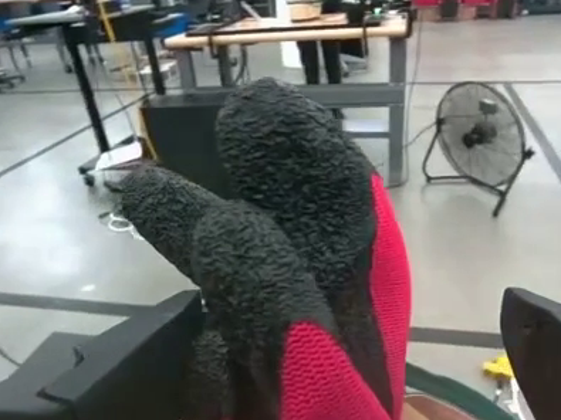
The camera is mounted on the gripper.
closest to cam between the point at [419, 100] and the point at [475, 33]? the point at [419, 100]
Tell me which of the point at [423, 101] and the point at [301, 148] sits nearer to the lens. the point at [301, 148]
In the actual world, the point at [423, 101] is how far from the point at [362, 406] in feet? 13.3 ft
